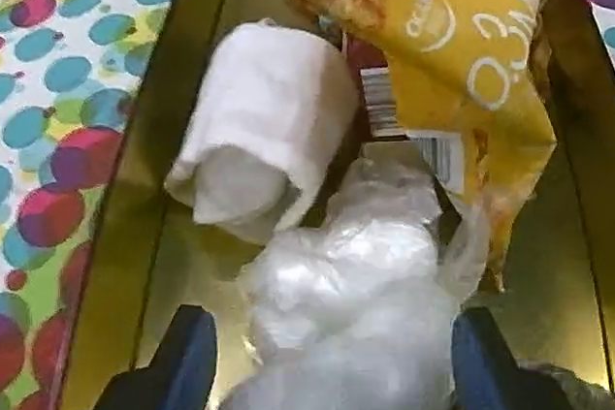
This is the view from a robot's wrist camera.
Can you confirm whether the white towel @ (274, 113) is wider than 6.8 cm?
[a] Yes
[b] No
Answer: [b]
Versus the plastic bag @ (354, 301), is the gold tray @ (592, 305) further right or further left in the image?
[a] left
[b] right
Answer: [b]
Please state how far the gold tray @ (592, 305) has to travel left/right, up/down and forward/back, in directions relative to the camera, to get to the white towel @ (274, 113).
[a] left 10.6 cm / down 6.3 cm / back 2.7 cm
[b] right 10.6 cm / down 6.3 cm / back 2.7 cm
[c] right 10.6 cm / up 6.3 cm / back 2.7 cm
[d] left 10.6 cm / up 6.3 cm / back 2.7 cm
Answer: [d]
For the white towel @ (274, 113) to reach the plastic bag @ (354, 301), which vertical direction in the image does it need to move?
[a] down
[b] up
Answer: [a]
